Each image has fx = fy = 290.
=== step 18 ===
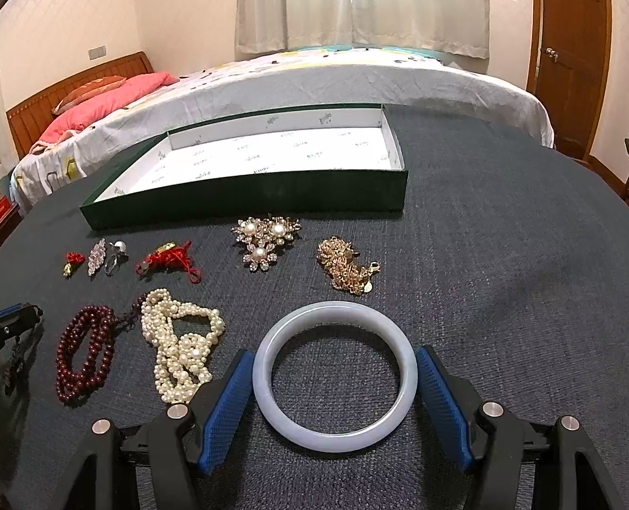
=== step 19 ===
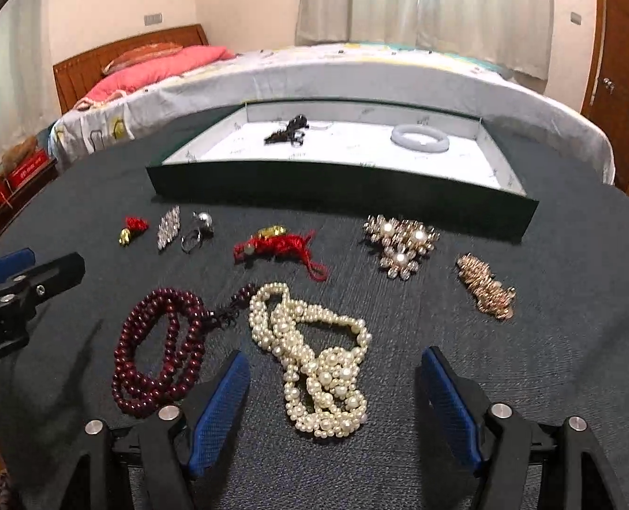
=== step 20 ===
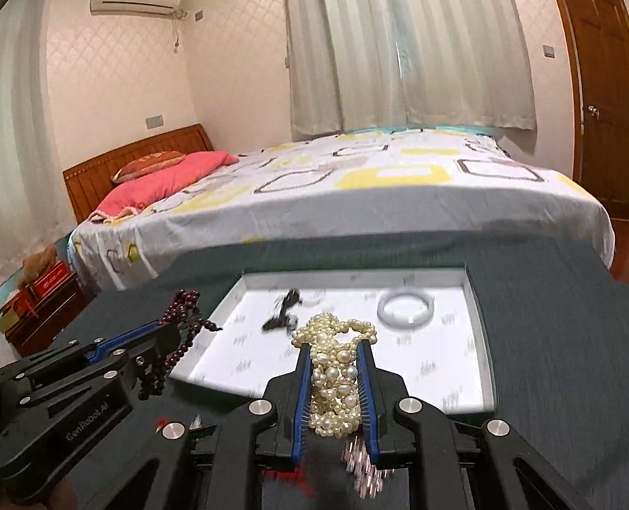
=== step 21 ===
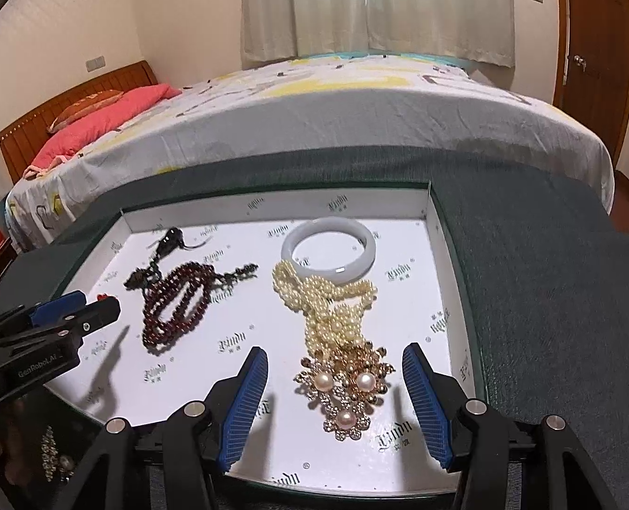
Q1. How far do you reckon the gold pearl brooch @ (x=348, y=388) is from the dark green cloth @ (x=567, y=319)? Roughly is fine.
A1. 161 mm.

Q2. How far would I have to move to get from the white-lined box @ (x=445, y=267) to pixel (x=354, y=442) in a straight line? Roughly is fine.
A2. 115 mm.

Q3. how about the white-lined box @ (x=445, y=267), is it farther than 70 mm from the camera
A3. Yes.

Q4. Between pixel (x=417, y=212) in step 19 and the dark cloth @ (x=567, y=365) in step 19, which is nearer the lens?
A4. The dark cloth @ (x=567, y=365) in step 19.

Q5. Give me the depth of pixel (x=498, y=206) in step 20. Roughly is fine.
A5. 465 mm.

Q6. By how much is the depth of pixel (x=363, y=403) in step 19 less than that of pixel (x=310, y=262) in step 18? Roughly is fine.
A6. 76 mm.

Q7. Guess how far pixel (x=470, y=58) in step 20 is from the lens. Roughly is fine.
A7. 1260 mm.

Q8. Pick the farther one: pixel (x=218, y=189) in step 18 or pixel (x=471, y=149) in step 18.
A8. Pixel (x=471, y=149) in step 18.

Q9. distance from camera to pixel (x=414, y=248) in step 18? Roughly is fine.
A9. 177 mm.

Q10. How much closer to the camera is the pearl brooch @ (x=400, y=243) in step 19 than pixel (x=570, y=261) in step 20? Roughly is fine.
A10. 183 mm.

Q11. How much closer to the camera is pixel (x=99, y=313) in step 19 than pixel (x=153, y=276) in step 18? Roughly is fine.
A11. 35 mm.

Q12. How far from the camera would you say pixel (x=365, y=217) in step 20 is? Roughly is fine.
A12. 570 mm.

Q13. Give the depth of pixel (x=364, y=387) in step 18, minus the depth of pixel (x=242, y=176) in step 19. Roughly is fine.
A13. -95 mm.

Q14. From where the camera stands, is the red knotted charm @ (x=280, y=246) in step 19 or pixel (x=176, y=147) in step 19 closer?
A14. The red knotted charm @ (x=280, y=246) in step 19.

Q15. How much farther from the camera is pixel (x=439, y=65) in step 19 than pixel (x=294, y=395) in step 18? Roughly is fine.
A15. 417 mm.

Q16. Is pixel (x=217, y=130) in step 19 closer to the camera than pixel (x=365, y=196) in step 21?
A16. No.

